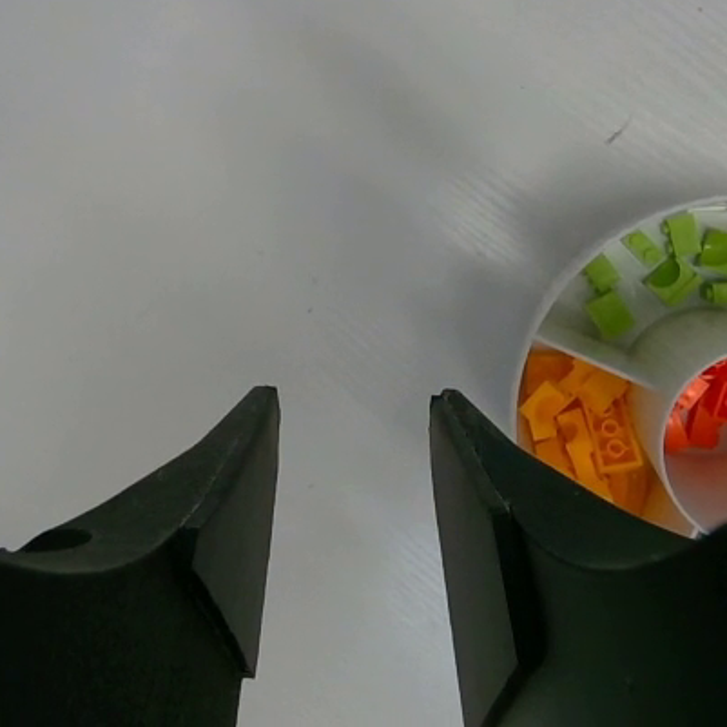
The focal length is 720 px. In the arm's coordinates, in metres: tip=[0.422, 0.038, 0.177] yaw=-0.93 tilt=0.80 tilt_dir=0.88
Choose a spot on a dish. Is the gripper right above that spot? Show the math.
Dish: pixel (571, 283)
Going straight down, the gripper lands at: (455, 314)
Error right in the picture ≈ 0.051 m
Error up in the picture ≈ 0.017 m
Picture right, in the arm's axes = (cos(yaw), sin(yaw)) = (cos(-0.93), sin(-0.93)) = (0.598, -0.802)
Picture up, in the arm's axes = (-sin(yaw), cos(yaw)) = (0.802, 0.598)
Move = error right × picture right + error up × picture up = 0.051 × (0.598, -0.802) + 0.017 × (0.802, 0.598) = (0.044, -0.031) m
New position = tip + move = (0.422, 0.038) + (0.044, -0.031) = (0.466, 0.007) m
Length of the move = √(0.044² + (-0.031)²) = 0.054 m
Lined up (within 0.02 m)? 0.054 ≥ 0.02, so no
